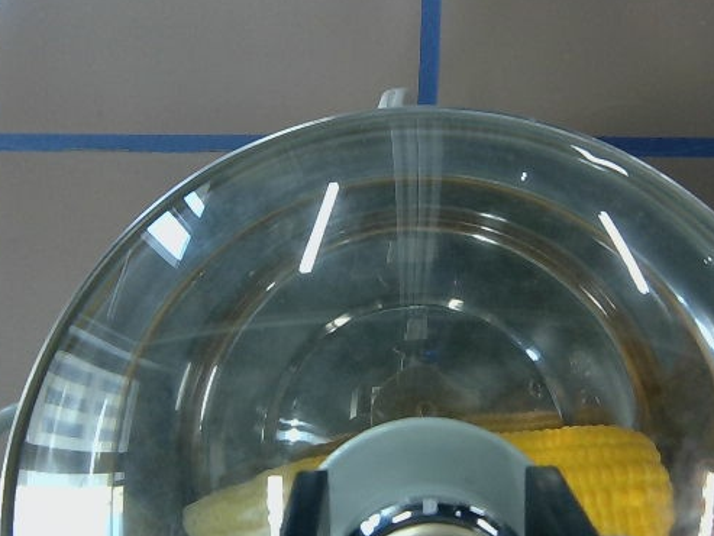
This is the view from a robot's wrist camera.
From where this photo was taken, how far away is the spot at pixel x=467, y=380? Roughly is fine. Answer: 0.29 m
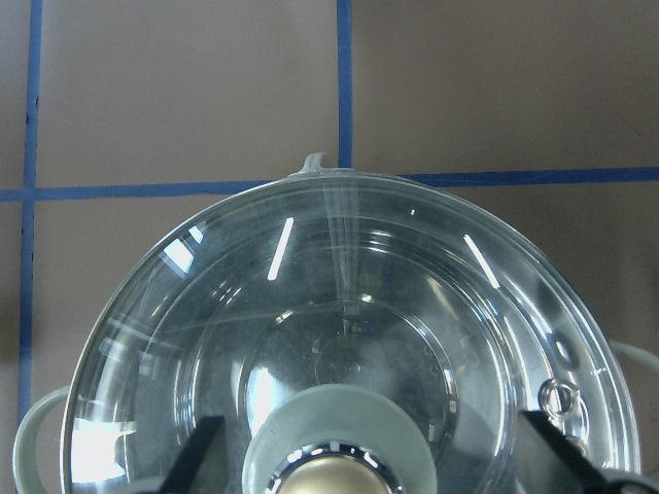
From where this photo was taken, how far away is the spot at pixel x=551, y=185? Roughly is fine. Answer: 0.33 m
